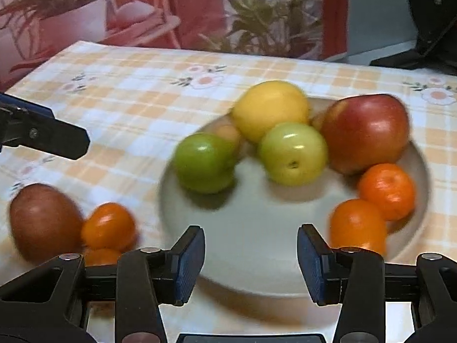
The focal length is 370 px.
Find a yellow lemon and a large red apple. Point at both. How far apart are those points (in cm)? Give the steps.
Yellow lemon: pixel (274, 102), depth ≈ 28.5 cm
Large red apple: pixel (365, 132), depth ≈ 24.1 cm
Difference across the image ≈ 6.4 cm
Depth difference = 28.5 - 24.1 = 4.4 cm
Straight-line distance = √(difference across the image² + depth difference²) = √(6.4² + 4.4²) = 7.8 cm
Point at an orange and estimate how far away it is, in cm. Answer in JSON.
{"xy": [385, 185], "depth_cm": 22.5}
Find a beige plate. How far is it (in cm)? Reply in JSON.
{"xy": [252, 221], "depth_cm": 25.7}
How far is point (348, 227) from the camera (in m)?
0.209
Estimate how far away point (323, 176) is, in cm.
27.9
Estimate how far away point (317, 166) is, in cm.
25.1
